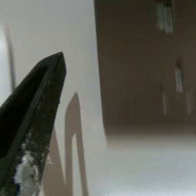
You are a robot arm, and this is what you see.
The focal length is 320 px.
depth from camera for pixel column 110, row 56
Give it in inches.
The depth is 5.2 inches.
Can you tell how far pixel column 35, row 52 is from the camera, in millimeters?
Close to 145 millimeters.
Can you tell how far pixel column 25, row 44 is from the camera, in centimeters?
It's 14.3 centimeters away.
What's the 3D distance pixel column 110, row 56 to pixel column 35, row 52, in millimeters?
Around 35 millimeters.
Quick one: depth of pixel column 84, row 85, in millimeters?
152 millimeters from the camera.
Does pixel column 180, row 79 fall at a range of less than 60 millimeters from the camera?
No
